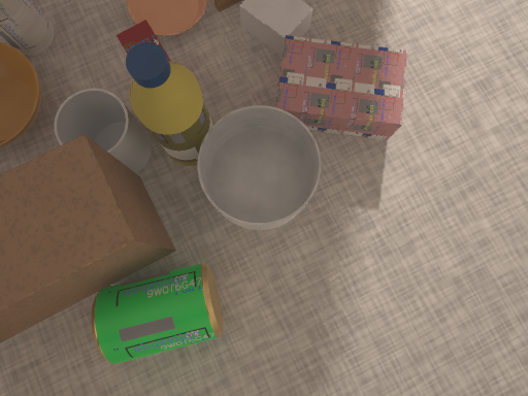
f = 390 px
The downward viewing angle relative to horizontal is 79°.
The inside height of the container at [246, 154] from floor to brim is 60 mm.
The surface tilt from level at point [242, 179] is 0°.
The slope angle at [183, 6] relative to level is 0°.
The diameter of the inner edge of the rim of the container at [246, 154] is 118 mm.
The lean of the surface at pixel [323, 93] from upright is 90°.
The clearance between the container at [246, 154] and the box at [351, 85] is 5 mm.
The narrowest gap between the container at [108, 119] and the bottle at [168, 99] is 15 mm.
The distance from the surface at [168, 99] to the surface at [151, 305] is 183 mm.
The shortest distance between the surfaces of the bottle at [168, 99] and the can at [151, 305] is 114 mm.
